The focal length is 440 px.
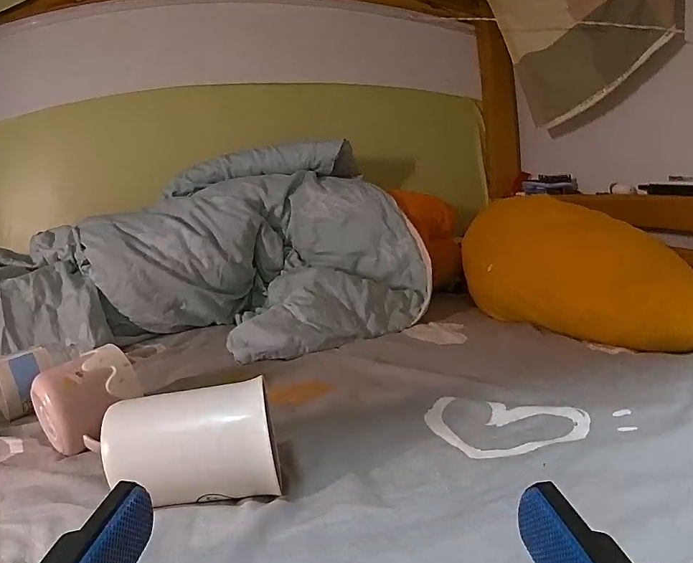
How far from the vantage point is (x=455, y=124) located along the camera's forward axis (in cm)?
122.7

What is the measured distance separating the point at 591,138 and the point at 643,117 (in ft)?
0.58

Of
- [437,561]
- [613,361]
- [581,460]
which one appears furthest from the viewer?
[613,361]

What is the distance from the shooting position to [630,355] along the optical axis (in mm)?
490

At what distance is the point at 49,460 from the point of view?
0.996 feet

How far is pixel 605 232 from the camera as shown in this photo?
59.6 centimetres

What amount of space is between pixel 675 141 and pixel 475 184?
633 mm

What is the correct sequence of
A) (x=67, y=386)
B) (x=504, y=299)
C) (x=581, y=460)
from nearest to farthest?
(x=581, y=460) < (x=67, y=386) < (x=504, y=299)

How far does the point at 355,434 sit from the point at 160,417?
0.16 m

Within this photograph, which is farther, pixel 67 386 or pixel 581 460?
pixel 67 386

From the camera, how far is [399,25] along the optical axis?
1.13 metres

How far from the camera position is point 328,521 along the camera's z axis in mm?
225

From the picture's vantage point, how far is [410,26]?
114.4cm

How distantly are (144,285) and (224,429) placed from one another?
0.50 meters

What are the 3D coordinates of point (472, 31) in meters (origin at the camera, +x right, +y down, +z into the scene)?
(0.394, -0.814, 1.206)

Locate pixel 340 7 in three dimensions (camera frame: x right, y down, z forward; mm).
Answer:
(-12, -778, 1068)

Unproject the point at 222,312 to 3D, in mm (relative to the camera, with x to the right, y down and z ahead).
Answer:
(-217, 51, 753)

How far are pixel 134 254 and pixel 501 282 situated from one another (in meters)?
0.61

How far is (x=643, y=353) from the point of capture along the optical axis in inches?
19.99

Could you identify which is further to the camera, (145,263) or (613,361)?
(145,263)

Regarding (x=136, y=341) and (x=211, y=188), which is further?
(x=211, y=188)

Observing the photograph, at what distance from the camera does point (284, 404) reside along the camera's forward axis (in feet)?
1.36

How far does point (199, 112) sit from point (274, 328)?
68.8cm
